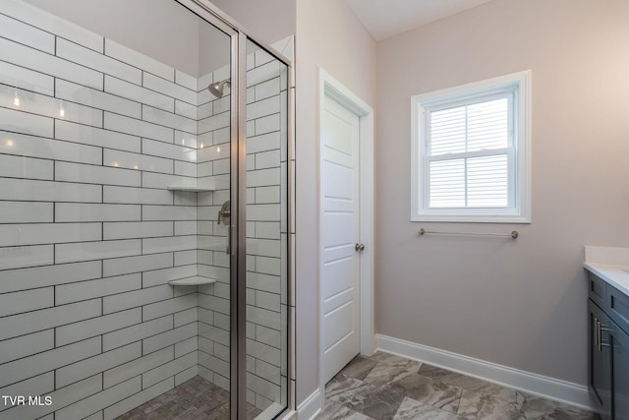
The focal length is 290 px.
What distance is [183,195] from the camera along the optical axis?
1.72m

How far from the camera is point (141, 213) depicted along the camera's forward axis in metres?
1.63

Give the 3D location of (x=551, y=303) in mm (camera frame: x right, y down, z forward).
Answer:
(1544, 608, 1885)

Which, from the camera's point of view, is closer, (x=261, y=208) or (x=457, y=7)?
(x=261, y=208)

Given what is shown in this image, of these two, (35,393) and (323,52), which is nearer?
(35,393)

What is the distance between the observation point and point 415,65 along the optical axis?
237cm

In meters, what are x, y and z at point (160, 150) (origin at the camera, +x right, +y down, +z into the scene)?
(-0.90, -0.35, 1.69)

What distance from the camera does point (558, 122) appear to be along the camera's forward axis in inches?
73.2

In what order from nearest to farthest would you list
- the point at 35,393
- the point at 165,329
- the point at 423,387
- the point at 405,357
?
the point at 35,393
the point at 165,329
the point at 423,387
the point at 405,357

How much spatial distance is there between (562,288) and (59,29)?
315cm

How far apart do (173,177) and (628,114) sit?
2.69 m

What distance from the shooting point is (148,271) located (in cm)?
166

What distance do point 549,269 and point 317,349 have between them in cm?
159

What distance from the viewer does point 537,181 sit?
1.92m

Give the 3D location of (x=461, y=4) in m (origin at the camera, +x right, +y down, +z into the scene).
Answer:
(1.07, -1.50, 2.11)

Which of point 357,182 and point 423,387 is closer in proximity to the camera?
point 423,387

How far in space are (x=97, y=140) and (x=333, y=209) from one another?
147 centimetres

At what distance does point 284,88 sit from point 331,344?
1768 mm

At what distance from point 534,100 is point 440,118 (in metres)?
0.61

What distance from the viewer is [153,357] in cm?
165

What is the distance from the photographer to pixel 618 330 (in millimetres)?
1296

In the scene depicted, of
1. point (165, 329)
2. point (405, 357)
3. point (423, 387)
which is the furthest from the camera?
point (405, 357)

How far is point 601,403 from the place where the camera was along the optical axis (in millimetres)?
1539
